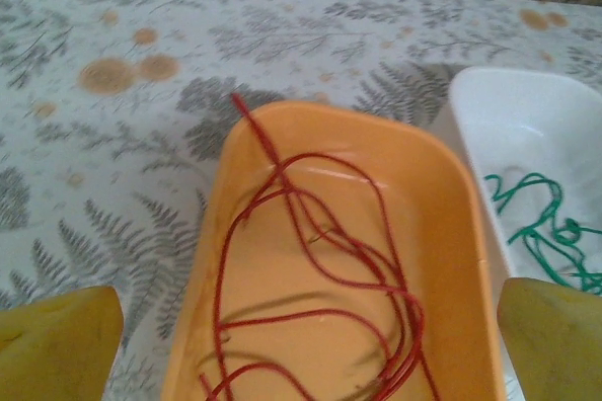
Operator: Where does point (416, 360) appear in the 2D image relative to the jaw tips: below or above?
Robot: below
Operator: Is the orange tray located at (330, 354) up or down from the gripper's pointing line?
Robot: down
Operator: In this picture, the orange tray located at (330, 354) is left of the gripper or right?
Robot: right
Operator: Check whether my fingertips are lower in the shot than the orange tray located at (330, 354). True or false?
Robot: false
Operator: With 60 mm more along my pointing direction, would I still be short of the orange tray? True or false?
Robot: true
